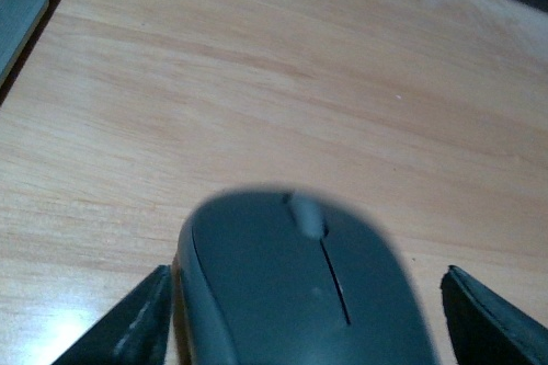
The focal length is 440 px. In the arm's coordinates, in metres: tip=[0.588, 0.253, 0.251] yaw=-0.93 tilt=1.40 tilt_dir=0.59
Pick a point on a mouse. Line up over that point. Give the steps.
Mouse: pixel (301, 343)
Where the gripper would land: (302, 282)
Offset right in the image ~ -0.001 m
Offset up in the image ~ -0.017 m
Image right, in the arm's axes = (cos(yaw), sin(yaw)) = (cos(-0.93), sin(-0.93)) = (0.598, -0.802)
Image up, in the arm's axes = (-sin(yaw), cos(yaw)) = (0.802, 0.598)
Move = offset right * image right + offset up * image up = -0.001 * (0.598, -0.802) + (-0.017) * (0.802, 0.598) = (-0.014, -0.009) m
New position = tip + move = (0.588, 0.253) + (-0.014, -0.009) = (0.574, 0.244) m
Length of the move = sqrt((-0.014)**2 + (-0.009)**2) = 0.017 m
Lined up before moving (within 0.02 m)? 0.017 < 0.02, so yes
